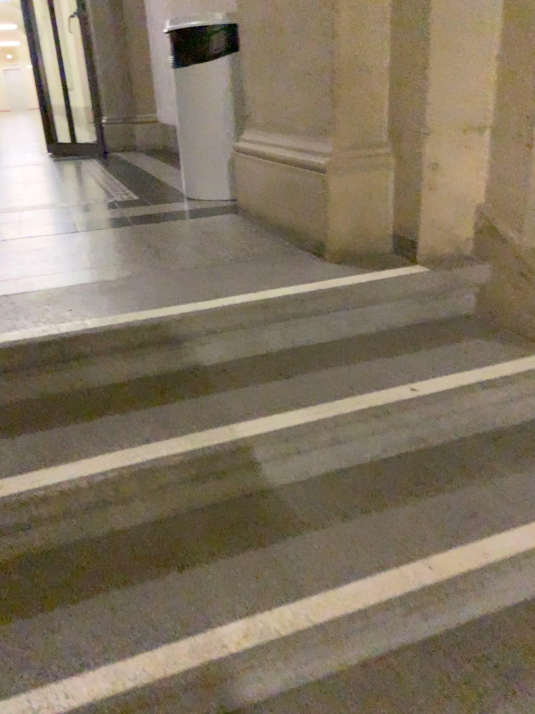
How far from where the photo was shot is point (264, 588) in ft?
3.21

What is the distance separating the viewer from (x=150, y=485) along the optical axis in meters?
1.09

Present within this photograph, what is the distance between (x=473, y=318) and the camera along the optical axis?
157 cm

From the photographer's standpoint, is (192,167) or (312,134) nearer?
(312,134)

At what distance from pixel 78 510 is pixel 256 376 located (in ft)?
1.57

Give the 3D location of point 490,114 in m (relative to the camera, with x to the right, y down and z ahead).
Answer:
(0.55, -0.58, 1.47)

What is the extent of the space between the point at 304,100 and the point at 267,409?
92 centimetres

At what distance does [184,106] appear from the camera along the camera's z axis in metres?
2.58

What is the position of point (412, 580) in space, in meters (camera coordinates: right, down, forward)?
(0.24, 0.38, 0.98)

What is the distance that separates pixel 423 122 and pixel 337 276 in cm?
42

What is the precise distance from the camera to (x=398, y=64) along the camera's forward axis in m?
1.49

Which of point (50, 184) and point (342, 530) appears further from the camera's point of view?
point (50, 184)

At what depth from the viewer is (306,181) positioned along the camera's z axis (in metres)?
1.65

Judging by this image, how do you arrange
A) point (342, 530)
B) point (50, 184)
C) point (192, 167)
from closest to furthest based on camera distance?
point (342, 530), point (192, 167), point (50, 184)

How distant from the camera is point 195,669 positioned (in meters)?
0.86

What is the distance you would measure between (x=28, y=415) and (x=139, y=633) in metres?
0.54

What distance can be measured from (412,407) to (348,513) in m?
0.27

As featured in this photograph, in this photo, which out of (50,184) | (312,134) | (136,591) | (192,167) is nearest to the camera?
(136,591)

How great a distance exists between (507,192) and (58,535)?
125 centimetres

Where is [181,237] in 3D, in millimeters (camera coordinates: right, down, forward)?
(-282, -371, 1963)

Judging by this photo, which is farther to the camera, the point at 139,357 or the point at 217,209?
the point at 217,209

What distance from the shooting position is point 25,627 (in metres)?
0.94

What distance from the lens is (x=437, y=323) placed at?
5.12 feet
